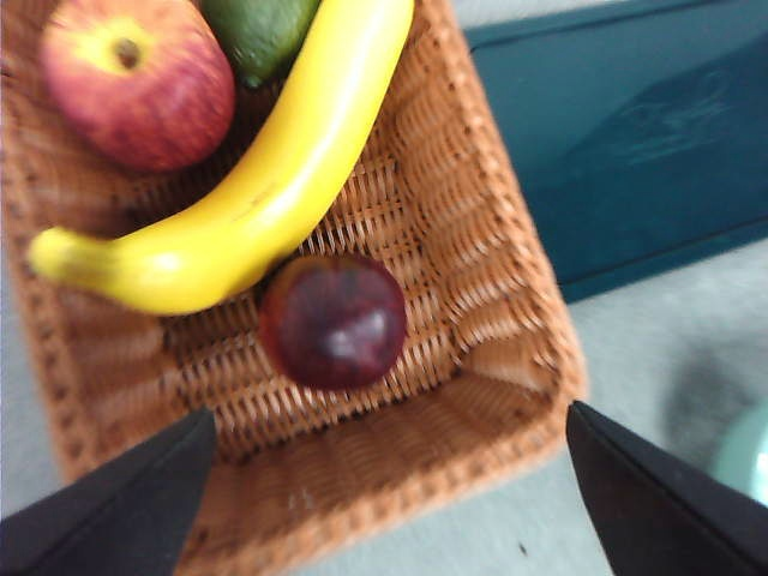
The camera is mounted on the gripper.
Quick one: the plum located at [333, 321] or the green fruit located at [259, 30], which is farther out from the camera?
=> Probably the green fruit.
When you look at this picture and think about how far things are from the camera, which would you say is nearer, the wicker basket located at [503, 252] or the apple located at [135, 79]?
=> The apple is nearer.
For a two-finger grasp, how wide is the plum located at [333, 321]?
=> I'd estimate 59 mm.
Can you tell how far the banana located at [259, 179] is from the camera?
=> It's about 228 mm away.
